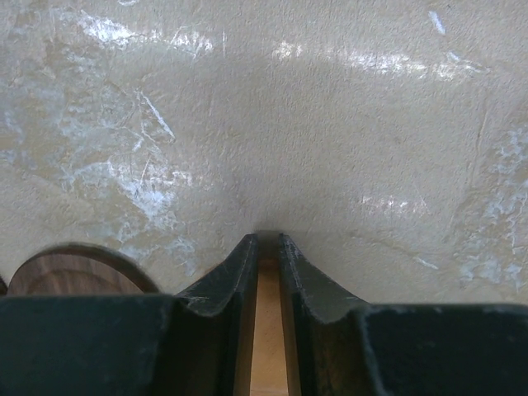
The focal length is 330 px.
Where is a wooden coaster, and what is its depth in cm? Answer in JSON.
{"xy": [68, 268], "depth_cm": 16.0}
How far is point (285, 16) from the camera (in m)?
0.121
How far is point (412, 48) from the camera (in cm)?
12.0
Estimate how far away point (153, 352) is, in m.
0.031
